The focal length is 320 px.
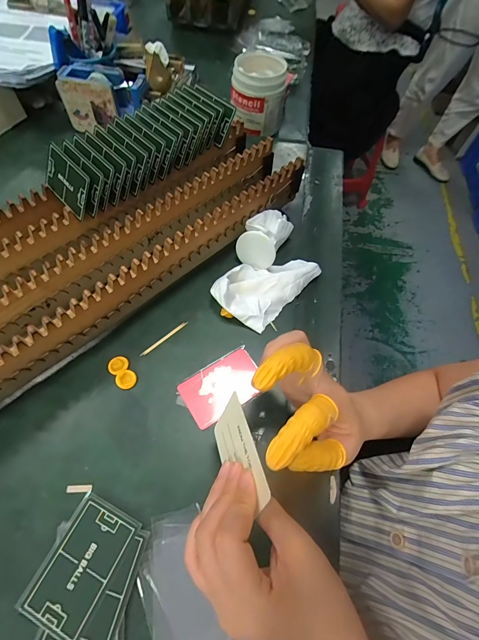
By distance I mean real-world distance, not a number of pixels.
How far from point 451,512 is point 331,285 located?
26.8 cm

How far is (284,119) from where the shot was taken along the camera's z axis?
2.091 feet

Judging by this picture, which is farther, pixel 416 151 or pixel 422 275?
pixel 416 151

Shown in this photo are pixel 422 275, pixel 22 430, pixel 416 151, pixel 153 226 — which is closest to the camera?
pixel 22 430

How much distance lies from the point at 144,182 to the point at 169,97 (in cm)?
13.0

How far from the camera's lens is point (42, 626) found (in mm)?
241

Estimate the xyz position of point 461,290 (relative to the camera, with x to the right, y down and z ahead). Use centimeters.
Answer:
(96.0, -12.5, 139.0)

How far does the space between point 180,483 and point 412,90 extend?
170.6cm

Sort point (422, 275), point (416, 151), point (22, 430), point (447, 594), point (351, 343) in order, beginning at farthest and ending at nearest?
point (416, 151), point (422, 275), point (351, 343), point (22, 430), point (447, 594)

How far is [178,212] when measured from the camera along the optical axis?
39.0cm

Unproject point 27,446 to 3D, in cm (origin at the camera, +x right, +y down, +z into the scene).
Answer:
(-20.5, 12.3, 30.3)

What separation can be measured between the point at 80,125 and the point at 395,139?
5.326 feet

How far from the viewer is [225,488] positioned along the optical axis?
8.51 inches

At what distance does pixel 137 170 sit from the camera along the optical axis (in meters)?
0.363

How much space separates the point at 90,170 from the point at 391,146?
173.6cm

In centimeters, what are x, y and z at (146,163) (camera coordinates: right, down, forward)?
(-10.9, -18.1, 36.4)

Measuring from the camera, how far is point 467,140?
165.8 centimetres

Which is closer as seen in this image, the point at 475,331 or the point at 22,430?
the point at 22,430

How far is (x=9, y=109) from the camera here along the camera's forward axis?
50.4cm

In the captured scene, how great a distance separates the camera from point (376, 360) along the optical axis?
1.203m

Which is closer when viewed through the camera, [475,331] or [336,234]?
[336,234]

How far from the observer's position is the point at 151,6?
0.906 meters

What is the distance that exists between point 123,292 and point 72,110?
38.4 centimetres
